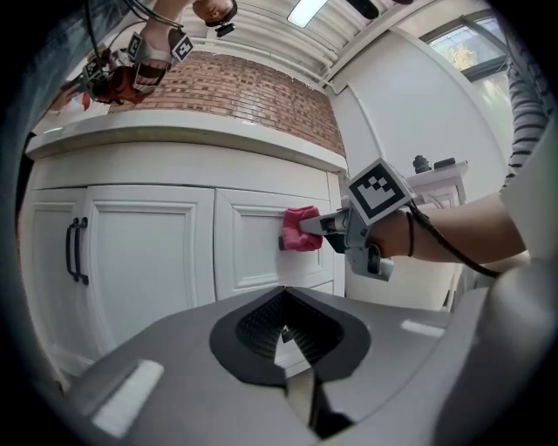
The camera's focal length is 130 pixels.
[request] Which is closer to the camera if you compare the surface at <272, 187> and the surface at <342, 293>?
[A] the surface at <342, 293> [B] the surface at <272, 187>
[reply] B
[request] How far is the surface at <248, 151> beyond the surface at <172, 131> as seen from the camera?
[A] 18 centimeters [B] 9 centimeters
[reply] B
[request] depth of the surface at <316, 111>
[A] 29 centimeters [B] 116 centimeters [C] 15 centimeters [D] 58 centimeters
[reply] B
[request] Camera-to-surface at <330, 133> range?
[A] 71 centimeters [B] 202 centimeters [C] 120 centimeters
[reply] C
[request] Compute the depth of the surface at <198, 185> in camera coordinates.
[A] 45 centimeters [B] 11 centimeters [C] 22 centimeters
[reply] C
